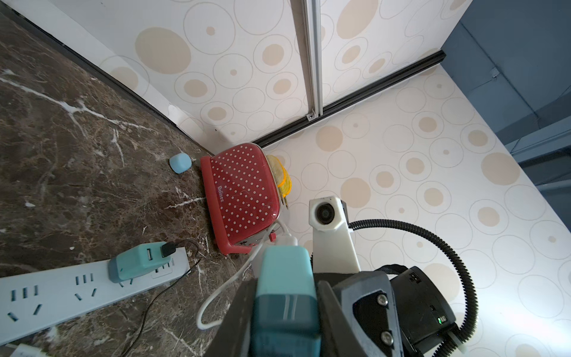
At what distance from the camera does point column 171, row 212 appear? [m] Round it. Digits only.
0.40
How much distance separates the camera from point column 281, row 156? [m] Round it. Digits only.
0.82
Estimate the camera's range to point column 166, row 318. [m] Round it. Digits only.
0.30
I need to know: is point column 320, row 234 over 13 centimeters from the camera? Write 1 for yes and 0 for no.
1
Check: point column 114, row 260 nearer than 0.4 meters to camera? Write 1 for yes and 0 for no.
1
